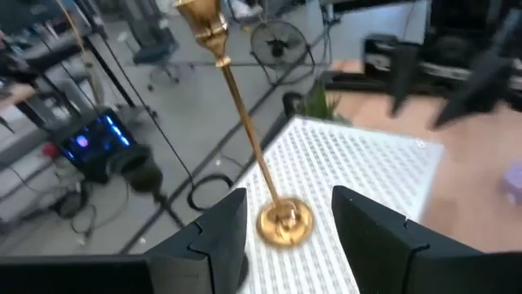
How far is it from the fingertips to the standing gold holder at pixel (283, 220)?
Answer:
About 202 millimeters
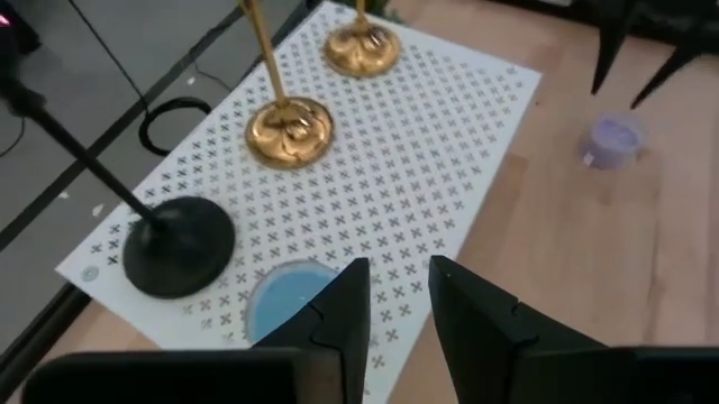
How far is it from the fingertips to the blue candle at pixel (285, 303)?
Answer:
About 82 millimeters
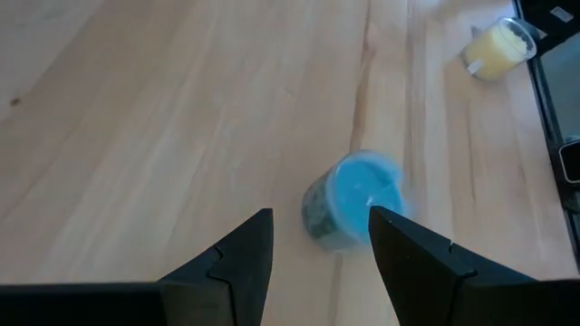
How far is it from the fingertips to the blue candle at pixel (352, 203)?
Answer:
About 43 millimeters
